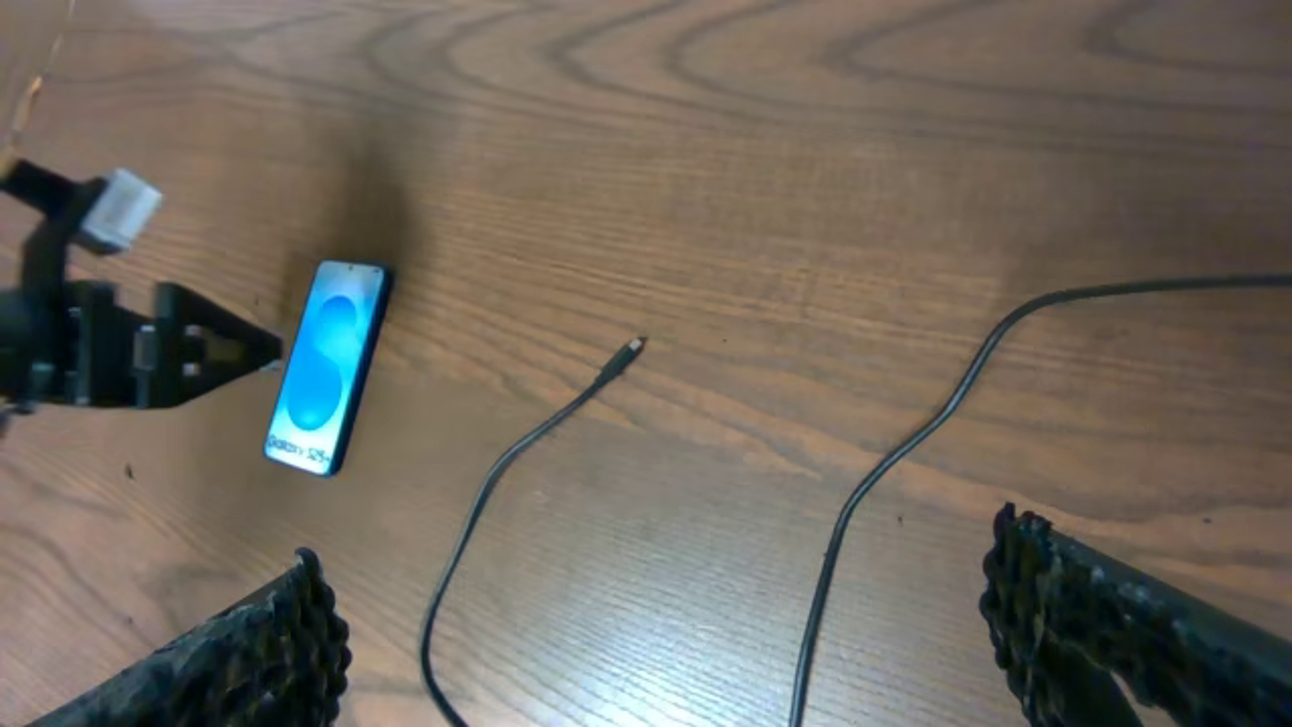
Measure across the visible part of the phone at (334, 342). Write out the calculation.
True span: about 15.1 cm
Edge pixels: (298, 466), (358, 265)
Span in the image = sqrt((358 - 298)^2 + (466 - 265)^2) = 210 px
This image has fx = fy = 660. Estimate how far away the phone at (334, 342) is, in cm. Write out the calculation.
Distance = focal length * true span / span in the image = 660 * 15.1 / 210 = 47.5 cm
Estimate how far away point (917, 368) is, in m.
0.332
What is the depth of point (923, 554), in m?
0.313
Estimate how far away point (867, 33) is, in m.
0.381
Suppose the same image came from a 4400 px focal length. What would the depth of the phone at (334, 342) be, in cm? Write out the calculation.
Distance = focal length * true span / span in the image = 4400 * 15.1 / 210 = 316.4 cm
